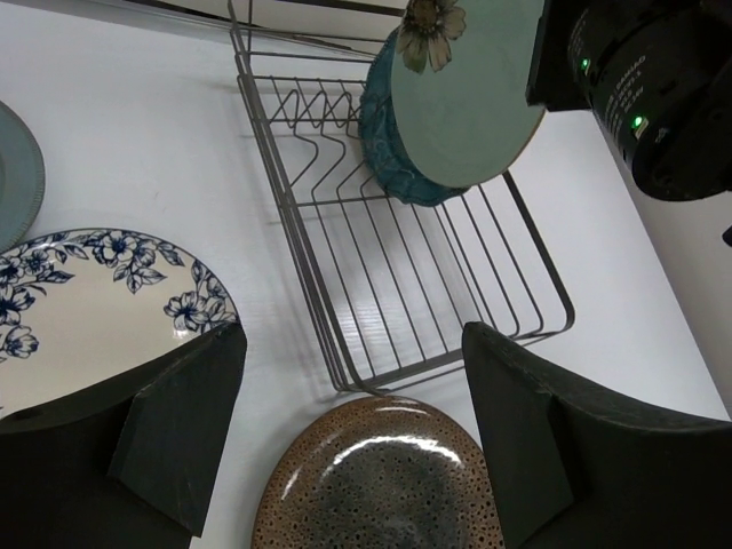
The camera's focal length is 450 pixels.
[request] Estimate the camera's range to the spot at pixel (483, 431).
A) 23.2 centimeters
B) 12.4 centimeters
[reply] B
[request] Estimate the camera's range to the spot at pixel (702, 130).
A) 15.3 centimeters
B) 10.8 centimeters
[reply] A
[request] depth of the spot at pixel (374, 351)
A) 86.6 centimeters
B) 45.5 centimeters
C) 164.8 centimeters
[reply] B
[request] Find the distance between the spot at pixel (184, 24) and the camera.
A) 51.8 centimeters
B) 9.6 centimeters
C) 29.6 centimeters
D) 16.9 centimeters
[reply] A
[request] Tell me the distance from the viewpoint to the spot at pixel (430, 92).
A) 82.5 centimeters
B) 21.6 centimeters
C) 11.0 centimeters
D) 42.2 centimeters
[reply] D
[request] Identify the one closer to the camera: the spot at pixel (495, 426) or the spot at pixel (636, 176).
A) the spot at pixel (636, 176)
B) the spot at pixel (495, 426)
[reply] B
